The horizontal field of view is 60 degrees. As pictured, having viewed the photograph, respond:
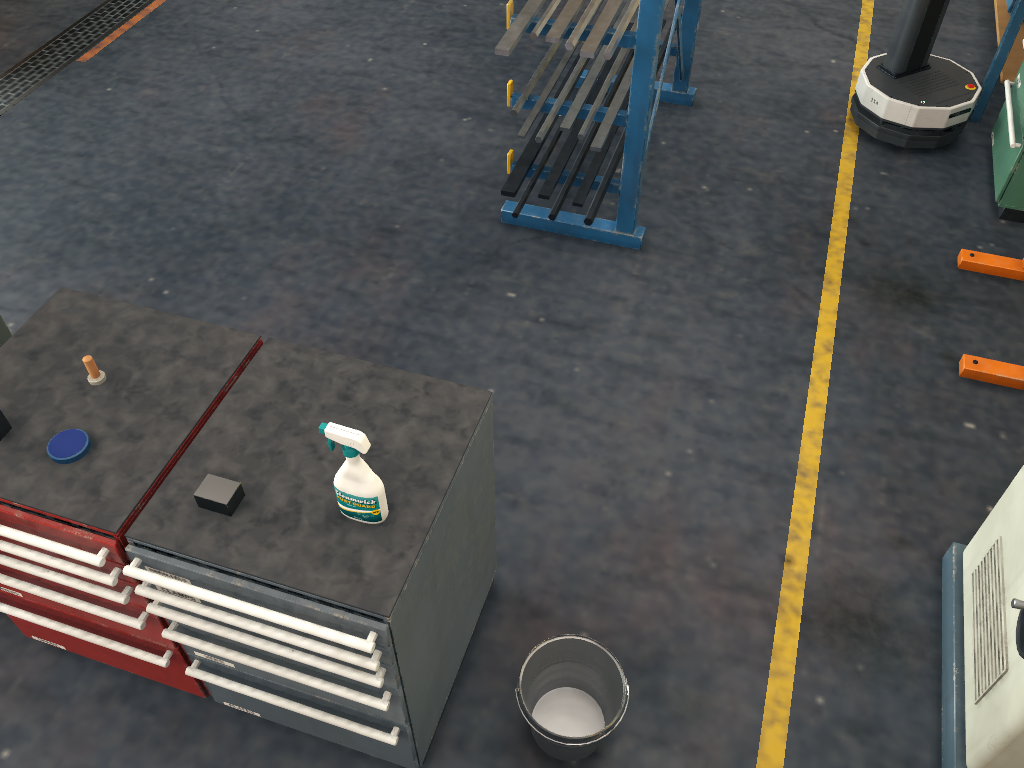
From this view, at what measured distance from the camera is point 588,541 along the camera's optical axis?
2.890 metres

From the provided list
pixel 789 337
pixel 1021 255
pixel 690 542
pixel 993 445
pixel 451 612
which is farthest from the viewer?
pixel 1021 255

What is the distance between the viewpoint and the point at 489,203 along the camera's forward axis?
4.116 m

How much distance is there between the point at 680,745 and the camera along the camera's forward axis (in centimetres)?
245.0

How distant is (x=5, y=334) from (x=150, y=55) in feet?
10.181

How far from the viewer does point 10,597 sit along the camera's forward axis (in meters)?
2.353

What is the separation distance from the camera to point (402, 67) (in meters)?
4.963

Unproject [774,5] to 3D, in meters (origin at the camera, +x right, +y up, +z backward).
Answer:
(1.609, 2.320, -5.474)

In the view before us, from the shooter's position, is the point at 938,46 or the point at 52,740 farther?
the point at 938,46

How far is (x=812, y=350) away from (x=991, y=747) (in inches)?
64.76

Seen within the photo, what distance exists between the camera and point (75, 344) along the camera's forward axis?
224.2 centimetres

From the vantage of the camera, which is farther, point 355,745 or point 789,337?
point 789,337

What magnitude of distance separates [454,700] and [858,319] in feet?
7.248

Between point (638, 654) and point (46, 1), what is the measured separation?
5372 millimetres

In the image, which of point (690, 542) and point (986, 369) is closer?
point (690, 542)

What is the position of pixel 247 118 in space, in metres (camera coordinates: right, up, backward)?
(-1.365, 1.370, -4.608)

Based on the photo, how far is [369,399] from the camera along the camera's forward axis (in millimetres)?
2117

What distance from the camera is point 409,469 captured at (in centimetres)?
197.8

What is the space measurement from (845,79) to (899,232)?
4.400 feet

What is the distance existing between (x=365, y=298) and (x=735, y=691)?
208.0cm

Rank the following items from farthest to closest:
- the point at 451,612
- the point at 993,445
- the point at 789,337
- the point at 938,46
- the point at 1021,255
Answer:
the point at 938,46, the point at 1021,255, the point at 789,337, the point at 993,445, the point at 451,612

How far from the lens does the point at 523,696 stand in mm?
2318

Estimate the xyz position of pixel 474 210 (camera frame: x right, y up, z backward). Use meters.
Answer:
(-0.171, 0.793, -4.080)
